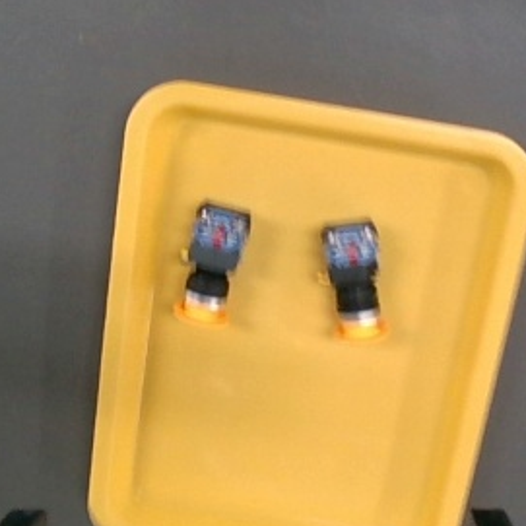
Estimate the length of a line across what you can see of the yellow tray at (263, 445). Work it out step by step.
True size ≈ 26.6 cm
Edges: (108, 308), (495, 369)
Size in pixels = √((495 - 108)² + (369 - 308)²) = 392 px
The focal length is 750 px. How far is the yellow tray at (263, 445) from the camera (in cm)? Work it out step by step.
Distance from the camera = focal length × true size / size in pixels = 750 × 26.6 / 392 = 50.9 cm
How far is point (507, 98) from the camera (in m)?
0.496
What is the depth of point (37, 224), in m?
0.526
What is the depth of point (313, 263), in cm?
52.3
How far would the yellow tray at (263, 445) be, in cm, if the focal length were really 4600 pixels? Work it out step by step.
Distance from the camera = focal length × true size / size in pixels = 4600 × 26.6 / 392 = 312.1 cm
